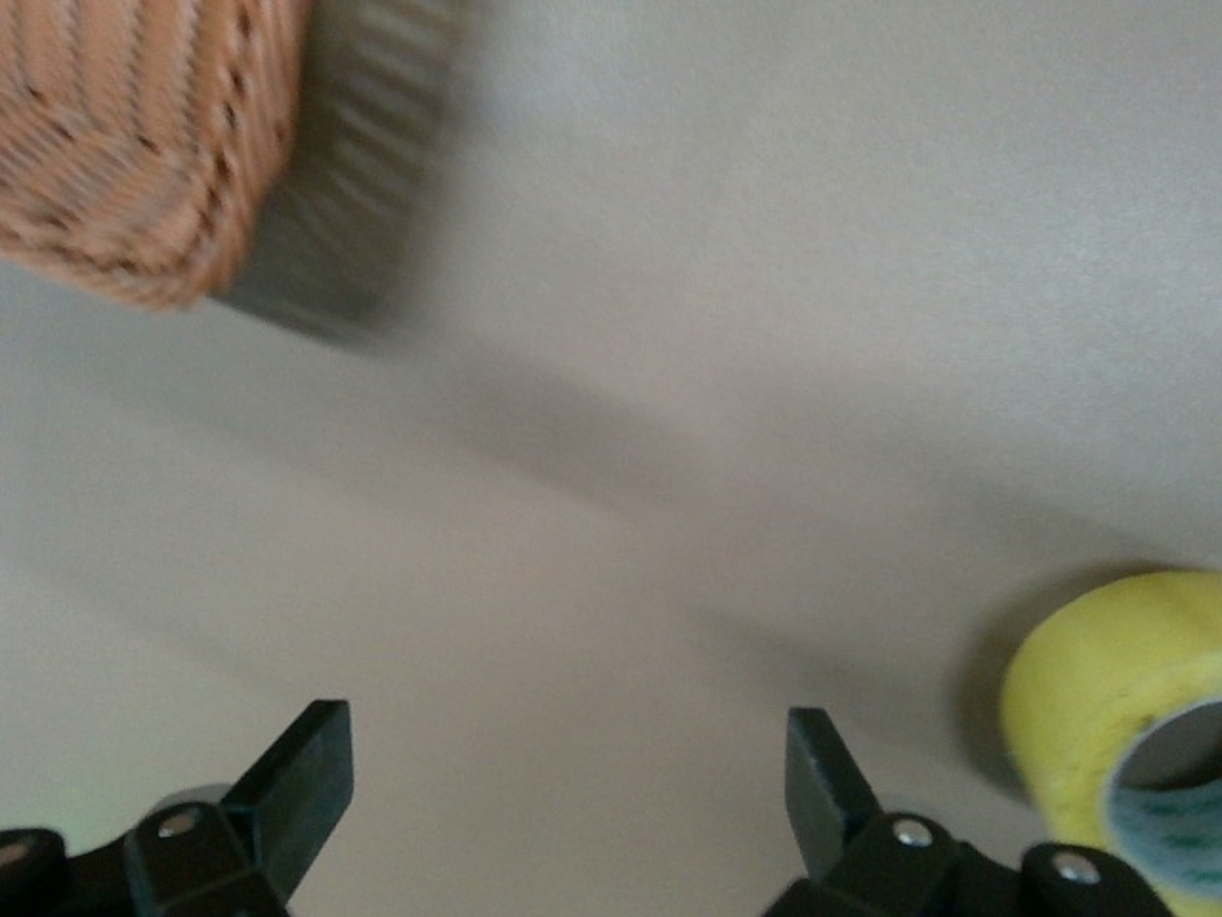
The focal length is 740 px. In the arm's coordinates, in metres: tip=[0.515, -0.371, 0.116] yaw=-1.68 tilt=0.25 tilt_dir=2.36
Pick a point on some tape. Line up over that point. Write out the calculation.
Tape: at (1121, 667)
Going straight down, the gripper lands at: (639, 540)
Offset right in the picture ≈ 0.153 m
Offset up in the picture ≈ -0.019 m
Picture right, in the arm's axes = (cos(yaw), sin(yaw)) = (cos(-1.68), sin(-1.68)) = (-0.109, -0.994)
Picture up, in the arm's axes = (-sin(yaw), cos(yaw)) = (0.994, -0.109)
Move = offset right · picture right + offset up · picture up = 0.153 · (-0.109, -0.994) + (-0.019) · (0.994, -0.109) = (-0.036, -0.150) m
Goal = tip + move = (0.515, -0.371) + (-0.036, -0.150) = (0.479, -0.521) m
Distance to move = √((-0.036)² + (-0.150)²) = 0.154 m
Lined up already (within 0.02 m)? 0.154 ≥ 0.02, so no
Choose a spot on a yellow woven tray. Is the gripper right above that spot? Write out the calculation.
Yellow woven tray: at (149, 109)
Going straight down, the gripper lands at: (639, 540)
Offset right in the picture ≈ -0.168 m
Offset up in the picture ≈ 0.157 m
Picture right, in the arm's axes = (cos(yaw), sin(yaw)) = (cos(-1.68), sin(-1.68)) = (-0.109, -0.994)
Picture up, in the arm's axes = (-sin(yaw), cos(yaw)) = (0.994, -0.109)
Move = offset right · picture right + offset up · picture up = -0.168 · (-0.109, -0.994) + 0.157 · (0.994, -0.109) = (0.174, 0.150) m
Goal = tip + move = (0.515, -0.371) + (0.174, 0.150) = (0.689, -0.221) m
Distance to move = √(0.174² + 0.150²) = 0.230 m
Lined up (within 0.02 m)? 0.230 ≥ 0.02, so no
